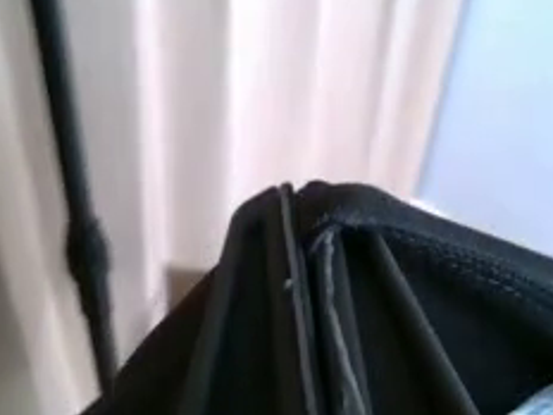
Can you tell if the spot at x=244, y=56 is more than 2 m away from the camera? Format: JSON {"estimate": false}
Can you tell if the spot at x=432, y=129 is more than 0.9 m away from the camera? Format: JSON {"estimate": true}
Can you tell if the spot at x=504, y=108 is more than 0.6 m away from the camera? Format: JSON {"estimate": true}
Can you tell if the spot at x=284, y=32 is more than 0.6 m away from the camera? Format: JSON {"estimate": true}
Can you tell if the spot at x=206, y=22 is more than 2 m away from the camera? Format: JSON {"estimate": false}
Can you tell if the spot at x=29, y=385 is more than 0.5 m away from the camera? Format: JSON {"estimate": true}
